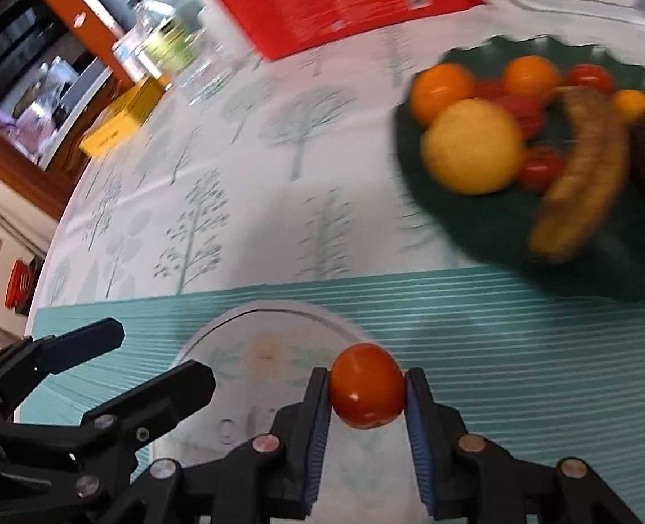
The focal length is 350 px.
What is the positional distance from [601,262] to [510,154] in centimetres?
7.2

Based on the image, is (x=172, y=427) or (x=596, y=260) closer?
(x=172, y=427)

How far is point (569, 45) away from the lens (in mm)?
192

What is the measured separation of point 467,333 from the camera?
16.1 cm

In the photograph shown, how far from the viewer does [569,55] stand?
0.192 meters

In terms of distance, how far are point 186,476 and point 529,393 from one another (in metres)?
0.150

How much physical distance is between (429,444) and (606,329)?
130 mm

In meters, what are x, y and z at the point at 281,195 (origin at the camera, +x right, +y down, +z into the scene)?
(-0.032, -0.052, 0.263)

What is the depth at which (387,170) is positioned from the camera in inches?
9.09

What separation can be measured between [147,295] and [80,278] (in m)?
0.182

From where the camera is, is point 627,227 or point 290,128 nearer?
point 627,227

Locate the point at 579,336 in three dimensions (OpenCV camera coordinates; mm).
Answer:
(128, 36, 134)

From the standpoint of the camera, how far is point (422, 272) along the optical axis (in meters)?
0.187

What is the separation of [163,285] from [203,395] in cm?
18.9

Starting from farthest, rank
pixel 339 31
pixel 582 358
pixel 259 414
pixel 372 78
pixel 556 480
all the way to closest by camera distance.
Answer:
pixel 339 31
pixel 372 78
pixel 259 414
pixel 582 358
pixel 556 480

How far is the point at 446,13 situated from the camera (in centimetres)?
31.4

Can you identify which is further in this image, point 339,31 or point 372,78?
point 339,31

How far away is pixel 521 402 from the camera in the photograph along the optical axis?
13.4 cm

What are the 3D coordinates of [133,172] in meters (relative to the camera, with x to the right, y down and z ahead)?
(-0.269, -0.128, 0.422)

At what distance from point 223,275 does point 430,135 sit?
172 mm

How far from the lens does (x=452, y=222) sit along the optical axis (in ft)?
0.545

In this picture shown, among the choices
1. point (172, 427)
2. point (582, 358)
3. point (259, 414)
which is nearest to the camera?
point (172, 427)

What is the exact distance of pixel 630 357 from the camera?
11.6 cm
